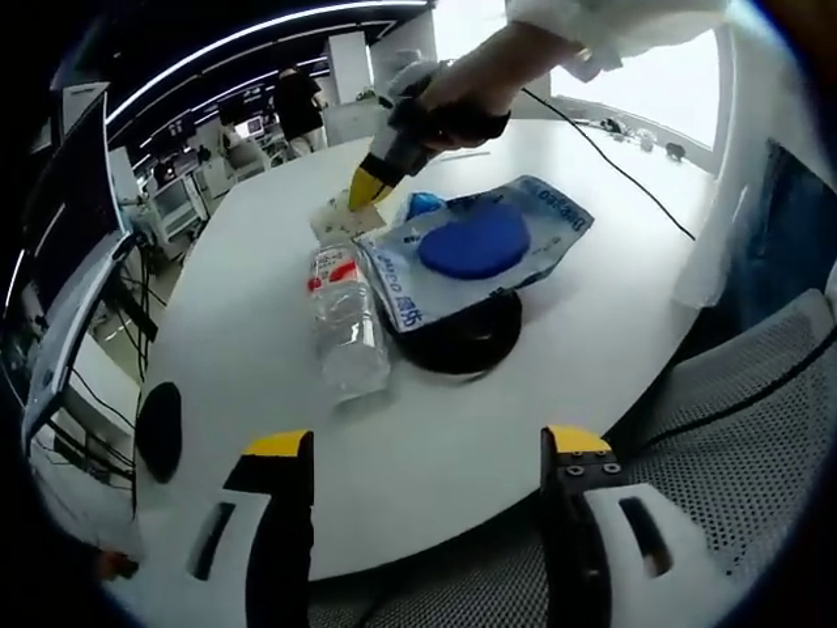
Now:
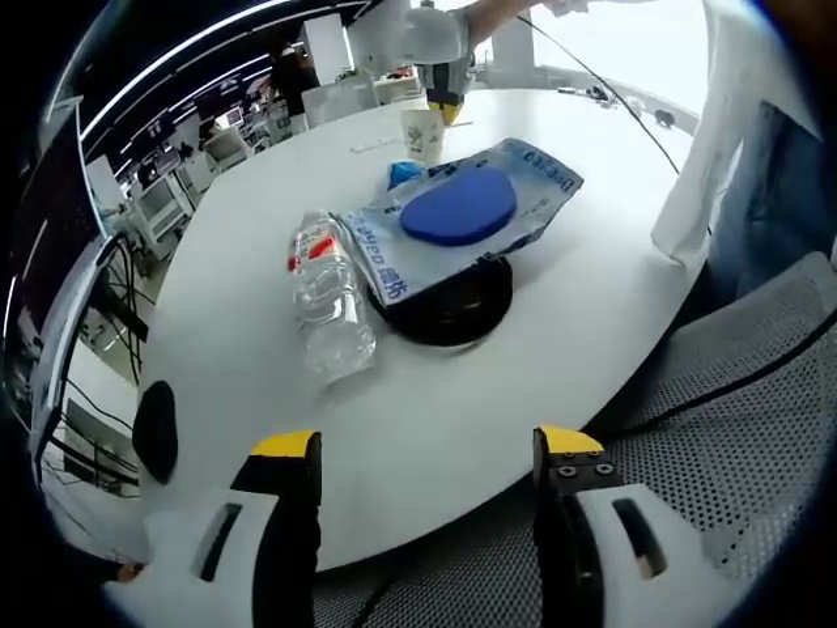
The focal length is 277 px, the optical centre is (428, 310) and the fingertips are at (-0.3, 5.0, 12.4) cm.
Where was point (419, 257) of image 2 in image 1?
[434, 288]
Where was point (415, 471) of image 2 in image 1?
[419, 490]
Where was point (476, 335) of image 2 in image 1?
[486, 365]
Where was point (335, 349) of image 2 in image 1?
[350, 370]
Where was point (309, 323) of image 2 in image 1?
[326, 344]
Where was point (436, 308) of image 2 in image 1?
[448, 337]
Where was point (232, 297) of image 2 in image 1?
[246, 308]
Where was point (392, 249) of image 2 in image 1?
[410, 278]
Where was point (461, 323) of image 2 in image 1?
[471, 353]
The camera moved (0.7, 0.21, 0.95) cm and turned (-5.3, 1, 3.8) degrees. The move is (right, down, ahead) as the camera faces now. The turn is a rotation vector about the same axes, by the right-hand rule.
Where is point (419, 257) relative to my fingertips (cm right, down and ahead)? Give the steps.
Same point in image 1: (434, 288)
Lens distortion: small
Without the rotation = (434, 288) rotated by (5.3, -1, -3.8) degrees = (427, 262)
Shift in x = 427 − 419 = 8 px, too small to triangulate
Depth by eye ≈ 20.9 cm
Right of the camera = (x − centre x) × depth / focal length = (419 − 428) × 20.9 / 277 = -0.7 cm
Down from the camera = (y − centre y) × depth / focal length = (257 − 310) × 20.9 / 277 = -4.0 cm
Offset = (right, down, depth) − fingertips = (-0.7, -4.0, 20.9) − (-0.3, 5.0, 12.4) = (-0.4, -9.0, 8.5) cm
Would closing now pinch that exact spot? no
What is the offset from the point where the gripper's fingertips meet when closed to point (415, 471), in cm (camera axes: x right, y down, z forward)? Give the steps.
Same point in image 1: (419, 490)
Lens distortion: too large to triangulate
Depth by eye ≈ 13.9 cm
Right of the camera ≈ -0.7 cm
Down from the camera ≈ 9.2 cm
Offset = (right, down, depth) − fingertips = (-0.7, 9.2, 13.9) − (-0.3, 5.0, 12.4) = (-0.4, 4.2, 1.5) cm
Would closing now pinch that exact spot? no
